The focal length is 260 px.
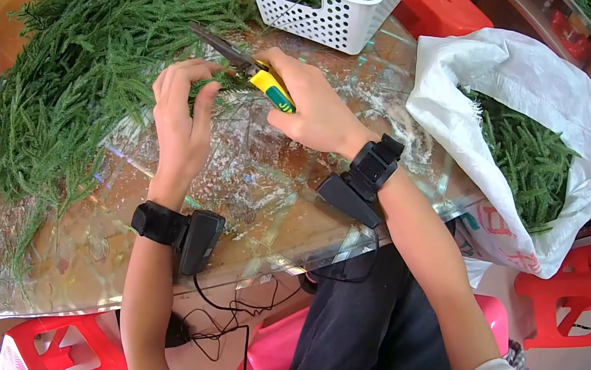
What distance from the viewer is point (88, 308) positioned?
0.260 meters

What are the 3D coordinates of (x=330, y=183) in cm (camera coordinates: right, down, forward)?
(3.5, -0.2, 25.9)

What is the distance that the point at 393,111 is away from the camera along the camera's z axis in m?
0.324

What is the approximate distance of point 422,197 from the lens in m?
0.248

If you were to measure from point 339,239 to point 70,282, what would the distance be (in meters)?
0.398

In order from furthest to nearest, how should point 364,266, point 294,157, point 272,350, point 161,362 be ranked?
1. point 272,350
2. point 364,266
3. point 294,157
4. point 161,362

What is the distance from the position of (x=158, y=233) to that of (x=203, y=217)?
0.048 meters

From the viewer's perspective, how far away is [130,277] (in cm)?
22.2

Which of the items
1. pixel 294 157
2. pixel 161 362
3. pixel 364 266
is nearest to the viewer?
pixel 161 362

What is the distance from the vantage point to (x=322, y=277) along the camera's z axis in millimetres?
433

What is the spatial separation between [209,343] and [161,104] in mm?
775

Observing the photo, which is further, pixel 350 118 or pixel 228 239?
pixel 228 239

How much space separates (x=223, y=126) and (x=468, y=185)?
0.337 meters

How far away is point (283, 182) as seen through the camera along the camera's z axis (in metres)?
0.304

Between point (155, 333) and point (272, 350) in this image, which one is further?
point (272, 350)

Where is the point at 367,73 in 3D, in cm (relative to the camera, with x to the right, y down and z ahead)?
(10.8, -16.3, 35.1)

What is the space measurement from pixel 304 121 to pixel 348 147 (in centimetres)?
4.7

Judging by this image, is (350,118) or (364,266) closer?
(350,118)

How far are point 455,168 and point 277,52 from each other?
0.264m

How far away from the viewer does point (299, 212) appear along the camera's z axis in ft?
0.961

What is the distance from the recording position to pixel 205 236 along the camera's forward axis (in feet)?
0.807

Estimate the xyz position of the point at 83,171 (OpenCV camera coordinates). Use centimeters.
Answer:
(-33.3, -3.0, 31.7)

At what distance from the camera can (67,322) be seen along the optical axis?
528 millimetres
